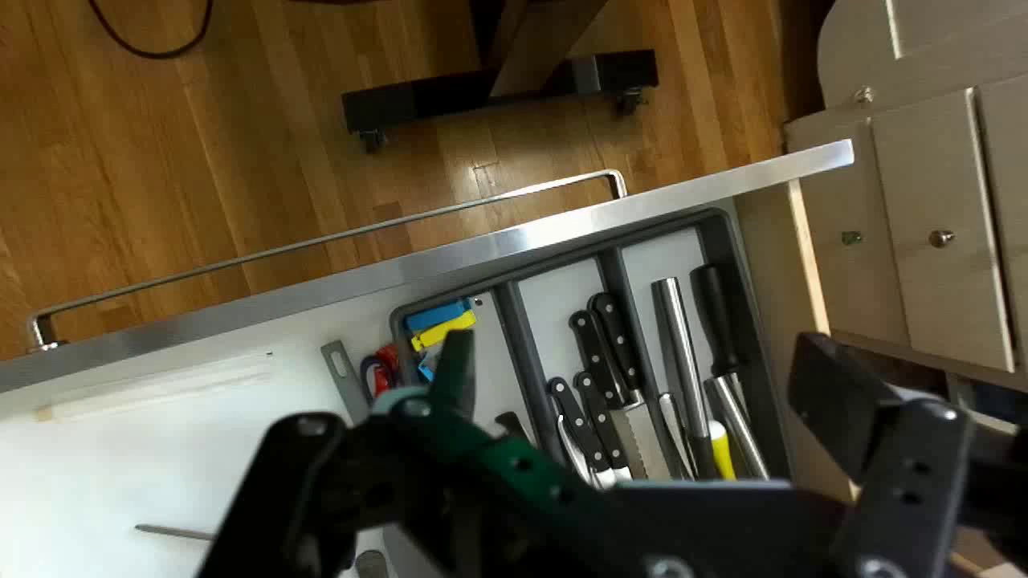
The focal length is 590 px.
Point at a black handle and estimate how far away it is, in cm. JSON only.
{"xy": [708, 286], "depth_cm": 58.2}
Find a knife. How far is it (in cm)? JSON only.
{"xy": [583, 380], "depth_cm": 58.2}
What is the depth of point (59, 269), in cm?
110.8
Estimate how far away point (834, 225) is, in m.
1.235
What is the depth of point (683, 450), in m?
0.600
